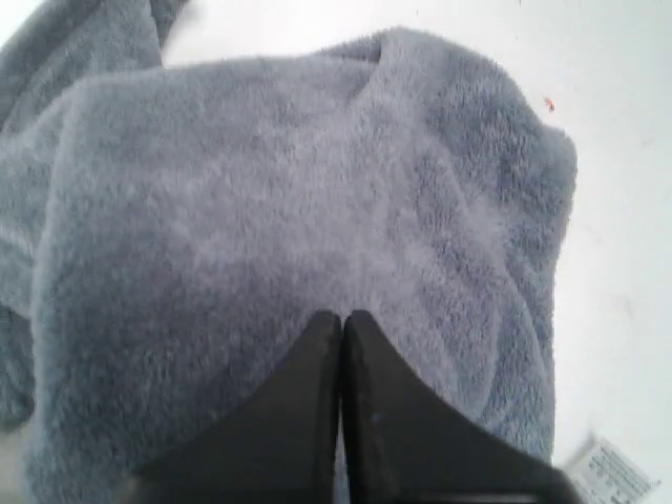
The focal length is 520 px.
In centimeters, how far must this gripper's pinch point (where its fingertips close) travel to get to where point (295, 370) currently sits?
3.5

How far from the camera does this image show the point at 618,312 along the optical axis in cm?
26.6

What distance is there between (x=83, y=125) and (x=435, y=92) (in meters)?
0.150

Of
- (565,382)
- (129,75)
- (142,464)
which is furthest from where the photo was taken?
(565,382)

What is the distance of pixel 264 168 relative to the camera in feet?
0.618

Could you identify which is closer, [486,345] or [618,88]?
[486,345]

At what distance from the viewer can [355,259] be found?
0.571 feet

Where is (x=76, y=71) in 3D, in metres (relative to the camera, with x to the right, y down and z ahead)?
(-0.134, -0.082, 0.269)

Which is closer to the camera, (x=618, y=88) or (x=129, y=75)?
(x=129, y=75)

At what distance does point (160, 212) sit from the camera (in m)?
0.163

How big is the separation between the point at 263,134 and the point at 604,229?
186 mm

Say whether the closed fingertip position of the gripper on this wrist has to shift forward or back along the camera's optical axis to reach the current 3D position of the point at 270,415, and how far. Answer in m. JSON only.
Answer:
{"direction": "back", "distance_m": 0.048}

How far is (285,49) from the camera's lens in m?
0.290

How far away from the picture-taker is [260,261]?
0.533 feet

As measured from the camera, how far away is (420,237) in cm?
20.6

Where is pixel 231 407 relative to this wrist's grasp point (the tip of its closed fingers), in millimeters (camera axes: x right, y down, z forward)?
(-32, 19, 34)

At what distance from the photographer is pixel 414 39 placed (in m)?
0.240

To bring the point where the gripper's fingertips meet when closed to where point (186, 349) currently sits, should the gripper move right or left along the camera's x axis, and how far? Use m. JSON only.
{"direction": "left", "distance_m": 0.045}

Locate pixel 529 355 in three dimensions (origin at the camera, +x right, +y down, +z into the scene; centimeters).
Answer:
(8.0, 5.1, 21.4)

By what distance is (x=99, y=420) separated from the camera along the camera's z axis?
0.145 metres

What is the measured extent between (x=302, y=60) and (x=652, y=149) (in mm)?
190

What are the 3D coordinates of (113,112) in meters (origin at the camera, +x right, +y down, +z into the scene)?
(-0.078, -0.041, 0.184)

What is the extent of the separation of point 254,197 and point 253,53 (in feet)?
0.476

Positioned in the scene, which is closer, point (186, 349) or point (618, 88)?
point (186, 349)

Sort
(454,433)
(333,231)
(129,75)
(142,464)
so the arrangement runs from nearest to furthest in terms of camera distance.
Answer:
1. (454,433)
2. (142,464)
3. (333,231)
4. (129,75)

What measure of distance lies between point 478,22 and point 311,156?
154mm

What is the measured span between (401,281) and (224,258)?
6.5cm
